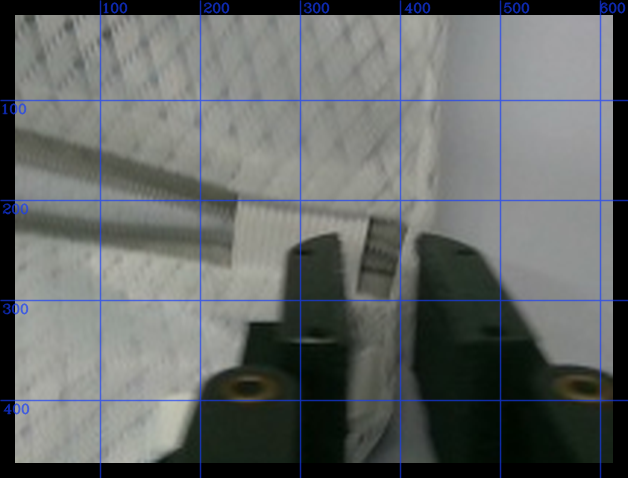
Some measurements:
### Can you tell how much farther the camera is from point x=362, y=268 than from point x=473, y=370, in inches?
1.6 in

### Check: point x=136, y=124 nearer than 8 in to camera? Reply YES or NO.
YES

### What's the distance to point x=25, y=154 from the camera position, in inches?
5.4 in

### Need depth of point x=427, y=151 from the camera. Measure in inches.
4.9 in

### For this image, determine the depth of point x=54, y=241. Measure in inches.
5.4 in

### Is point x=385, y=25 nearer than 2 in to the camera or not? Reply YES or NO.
NO

